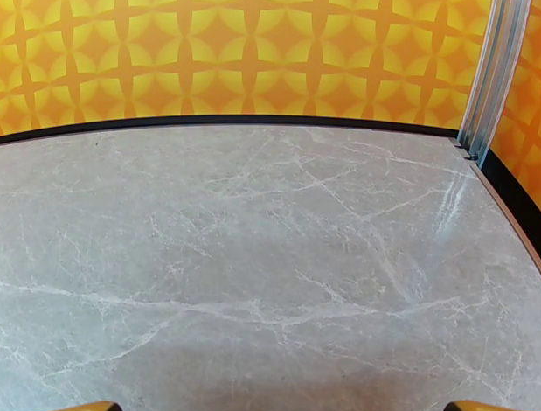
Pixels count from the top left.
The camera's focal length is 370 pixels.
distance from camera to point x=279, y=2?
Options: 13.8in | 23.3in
13.8in
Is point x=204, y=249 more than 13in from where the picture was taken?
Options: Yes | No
No
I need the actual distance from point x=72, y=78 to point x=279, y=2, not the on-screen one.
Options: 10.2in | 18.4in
10.2in
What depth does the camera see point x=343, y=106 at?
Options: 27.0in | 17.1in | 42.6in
17.1in
